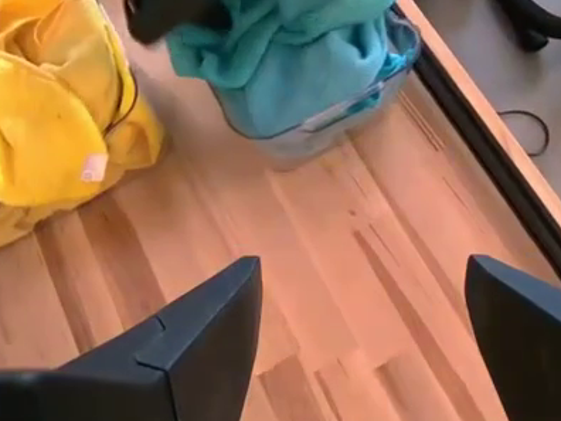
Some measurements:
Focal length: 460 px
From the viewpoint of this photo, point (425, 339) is 0.394 metres away.
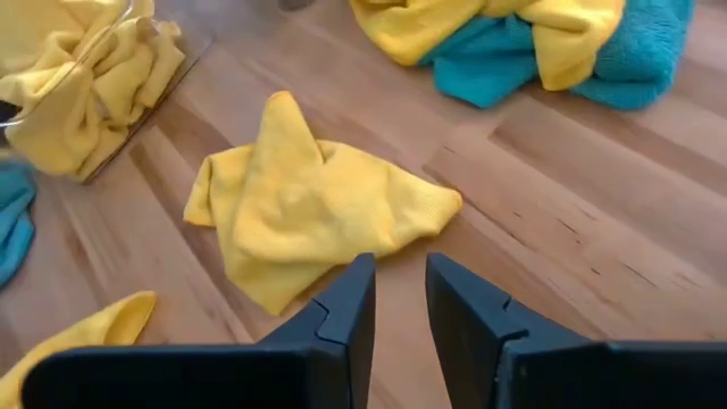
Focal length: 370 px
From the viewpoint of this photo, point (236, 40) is 0.400 metres away.
